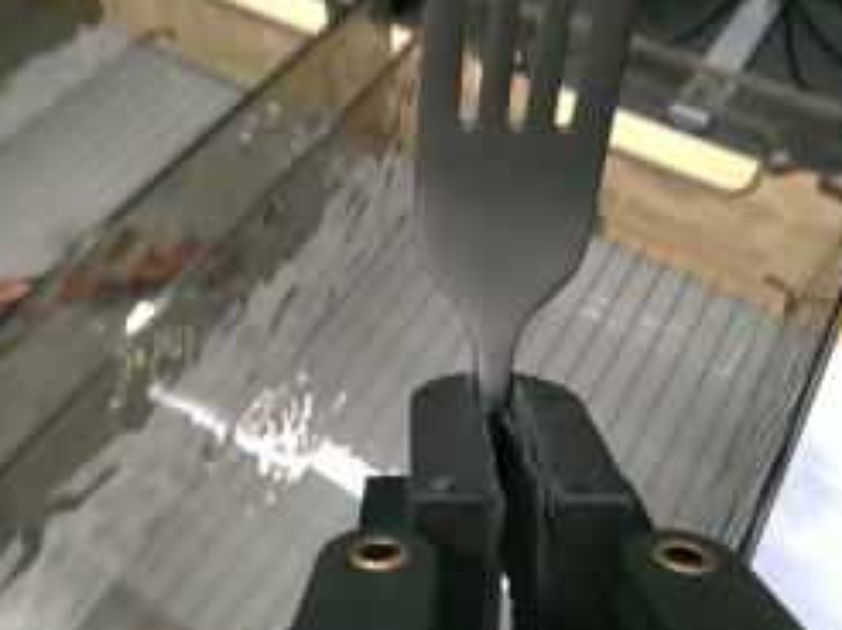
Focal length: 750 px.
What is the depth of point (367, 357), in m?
0.270
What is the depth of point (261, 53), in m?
0.335
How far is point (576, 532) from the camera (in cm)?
7.1
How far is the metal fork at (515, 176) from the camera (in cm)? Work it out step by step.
Real size ≈ 2.1 cm
Endpoints: (415, 158), (596, 191)
Apparent size = √((596 − 415)² + (191 − 158)²) = 184 px
Depth = focal length × real size ÷ apparent size = 750 × 2.1 ÷ 184 = 8.6 cm
